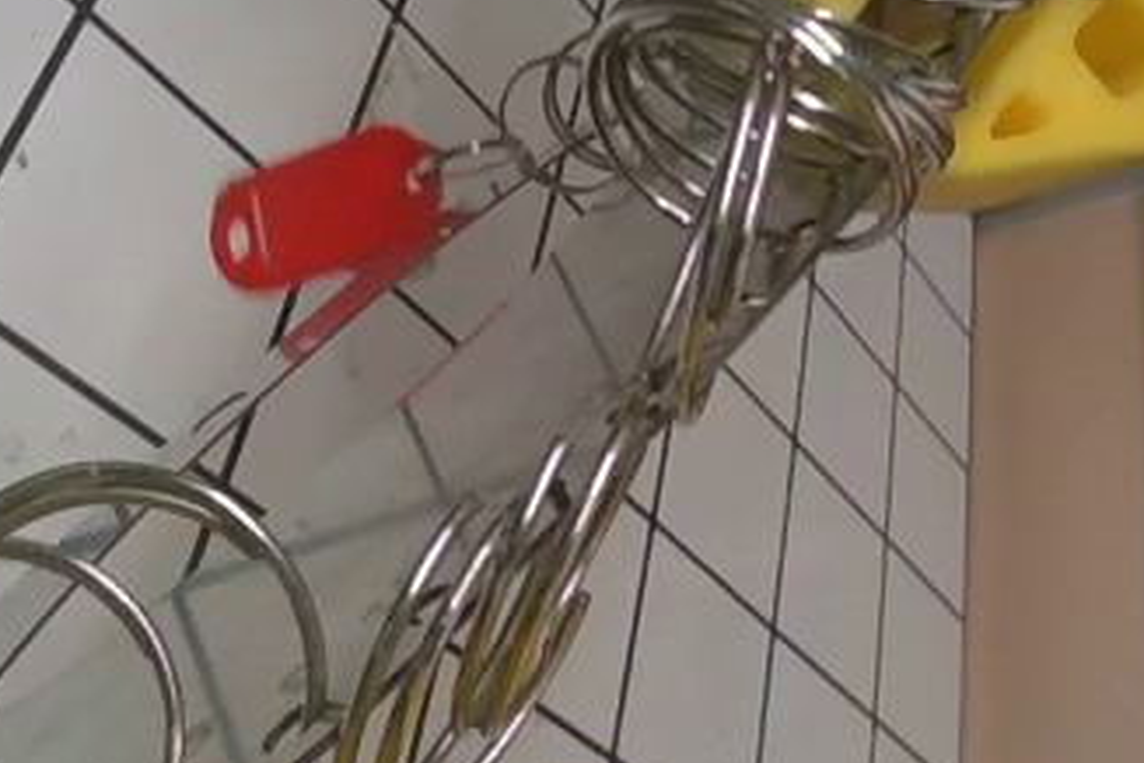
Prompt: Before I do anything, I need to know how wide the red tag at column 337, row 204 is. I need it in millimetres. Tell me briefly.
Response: Something like 38 mm.

